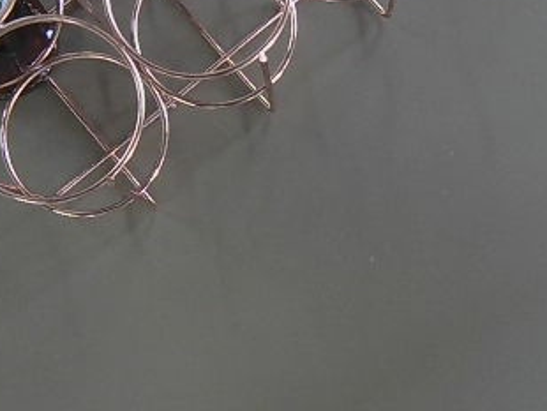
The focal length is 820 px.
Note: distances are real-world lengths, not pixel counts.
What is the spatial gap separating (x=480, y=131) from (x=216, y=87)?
0.518ft

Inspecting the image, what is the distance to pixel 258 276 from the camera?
475 mm

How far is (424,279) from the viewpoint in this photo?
0.469 meters

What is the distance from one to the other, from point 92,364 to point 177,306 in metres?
0.058

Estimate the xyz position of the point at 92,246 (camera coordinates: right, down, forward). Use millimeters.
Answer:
(-105, 24, 482)

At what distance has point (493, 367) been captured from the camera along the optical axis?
0.461m

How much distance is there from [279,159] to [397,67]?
8.9 cm

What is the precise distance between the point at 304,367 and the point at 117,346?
4.25 inches

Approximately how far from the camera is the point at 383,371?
0.464 metres

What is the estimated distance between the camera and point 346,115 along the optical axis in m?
0.482

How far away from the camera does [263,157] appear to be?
48.2cm

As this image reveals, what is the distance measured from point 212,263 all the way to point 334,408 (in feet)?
0.355

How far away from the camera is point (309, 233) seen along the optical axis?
0.475 m

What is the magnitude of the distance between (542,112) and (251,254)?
19.0cm

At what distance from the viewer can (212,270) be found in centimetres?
47.7

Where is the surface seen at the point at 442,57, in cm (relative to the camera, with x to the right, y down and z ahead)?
(10.0, -8.8, 48.2)

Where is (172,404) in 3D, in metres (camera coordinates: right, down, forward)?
(-0.058, 0.114, 0.469)

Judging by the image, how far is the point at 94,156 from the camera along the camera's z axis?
0.489 meters
